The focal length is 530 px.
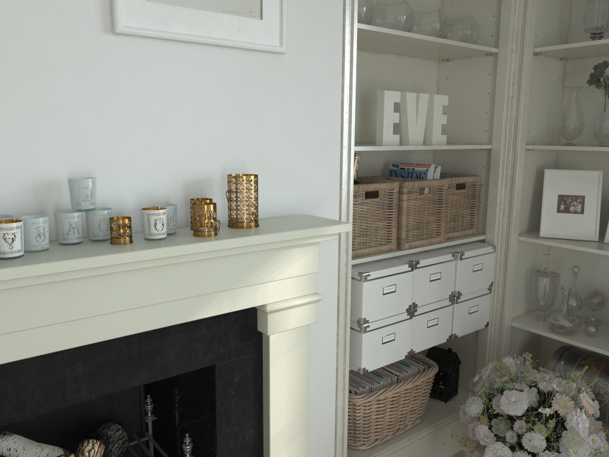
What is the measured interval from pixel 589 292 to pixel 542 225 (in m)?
0.41

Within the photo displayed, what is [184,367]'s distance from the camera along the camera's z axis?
1360 mm

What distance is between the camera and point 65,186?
1.23 metres

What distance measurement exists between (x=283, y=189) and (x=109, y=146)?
21.1 inches

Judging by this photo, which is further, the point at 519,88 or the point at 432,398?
the point at 432,398

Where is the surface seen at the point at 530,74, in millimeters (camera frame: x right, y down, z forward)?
(971, -660, 2263)

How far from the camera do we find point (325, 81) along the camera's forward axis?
166cm

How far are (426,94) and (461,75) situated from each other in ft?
1.32

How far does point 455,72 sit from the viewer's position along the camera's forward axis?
8.10 ft

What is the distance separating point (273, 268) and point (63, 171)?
22.4 inches

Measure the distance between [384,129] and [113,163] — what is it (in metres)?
1.10

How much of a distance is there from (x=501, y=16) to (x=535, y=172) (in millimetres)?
715

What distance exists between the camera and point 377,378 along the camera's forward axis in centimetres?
215

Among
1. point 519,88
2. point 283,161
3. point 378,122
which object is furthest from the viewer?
point 519,88

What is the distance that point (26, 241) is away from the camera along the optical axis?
3.57 ft

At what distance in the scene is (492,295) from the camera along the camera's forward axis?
2423 millimetres

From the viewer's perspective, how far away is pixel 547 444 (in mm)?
1893

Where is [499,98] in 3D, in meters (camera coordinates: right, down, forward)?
(0.84, -0.56, 2.28)

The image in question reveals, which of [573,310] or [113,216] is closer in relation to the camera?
[113,216]

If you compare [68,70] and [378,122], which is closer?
[68,70]

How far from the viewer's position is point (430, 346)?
2156 millimetres

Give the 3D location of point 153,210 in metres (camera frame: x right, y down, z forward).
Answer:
(-0.35, -0.04, 1.21)

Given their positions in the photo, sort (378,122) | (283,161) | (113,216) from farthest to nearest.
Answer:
(378,122)
(283,161)
(113,216)
